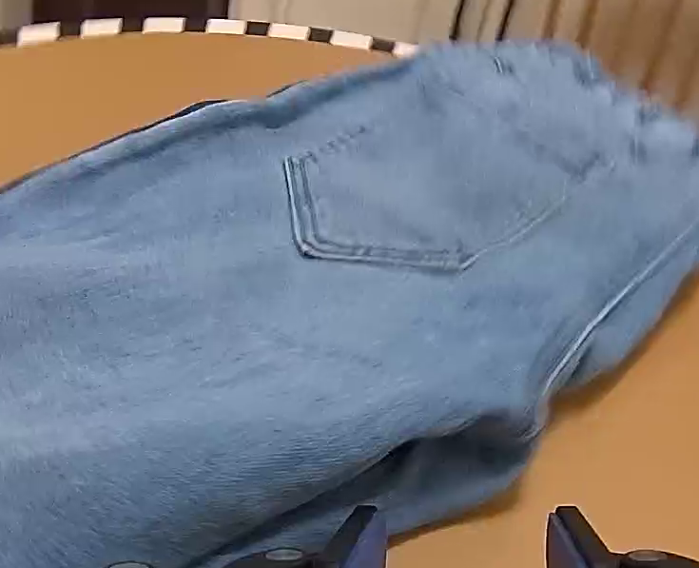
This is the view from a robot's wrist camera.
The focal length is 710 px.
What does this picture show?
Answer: A pair of blue jeans with a stitched pocket lies on an orange-tan surface with a black-and-white checkered edge, with the gripper's tips visible at the bottom.
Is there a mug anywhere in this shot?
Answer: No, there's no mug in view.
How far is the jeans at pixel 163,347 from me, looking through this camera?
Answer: Close to 19.8cm.
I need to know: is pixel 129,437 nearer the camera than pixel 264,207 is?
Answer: yes
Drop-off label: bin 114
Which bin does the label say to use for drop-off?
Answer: Bin 114
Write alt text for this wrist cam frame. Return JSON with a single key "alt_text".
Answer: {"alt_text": "Blue denim jeans lying on an orange-tan surface, with gripper tips at the bottom edge"}
